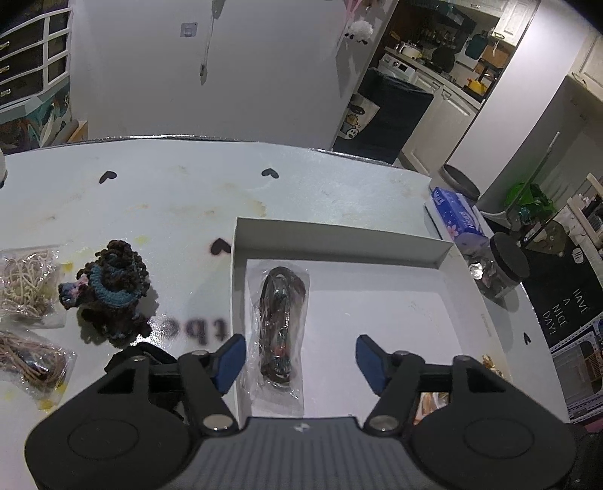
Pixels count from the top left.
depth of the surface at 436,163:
1.875m
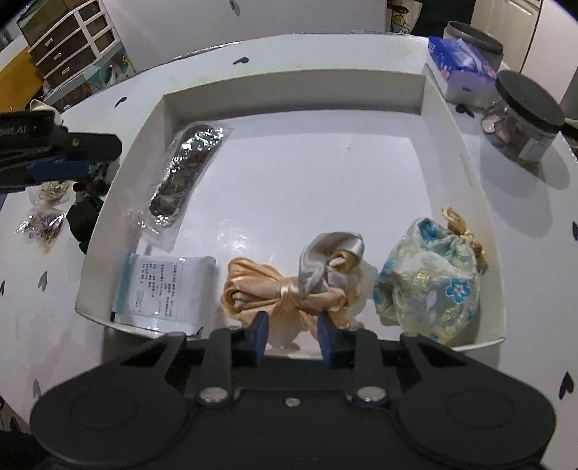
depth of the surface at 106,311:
0.200m
